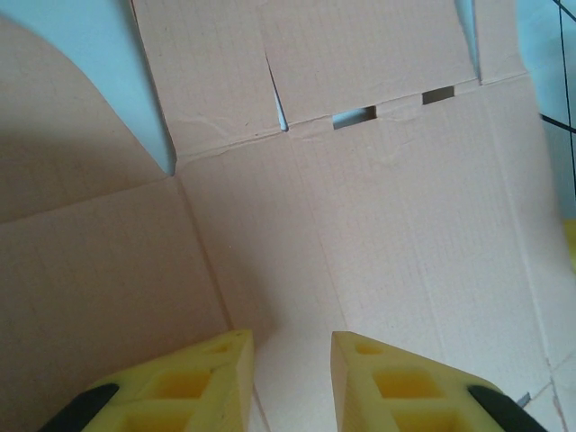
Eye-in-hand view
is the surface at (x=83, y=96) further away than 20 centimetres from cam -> No.
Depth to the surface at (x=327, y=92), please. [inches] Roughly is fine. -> 5 inches.
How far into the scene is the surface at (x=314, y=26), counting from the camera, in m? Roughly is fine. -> 0.12 metres.
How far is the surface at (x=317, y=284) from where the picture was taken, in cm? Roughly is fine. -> 11 centimetres.
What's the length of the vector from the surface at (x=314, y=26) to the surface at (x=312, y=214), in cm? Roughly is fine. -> 6 centimetres.
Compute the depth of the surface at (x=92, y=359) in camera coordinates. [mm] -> 76 millimetres.
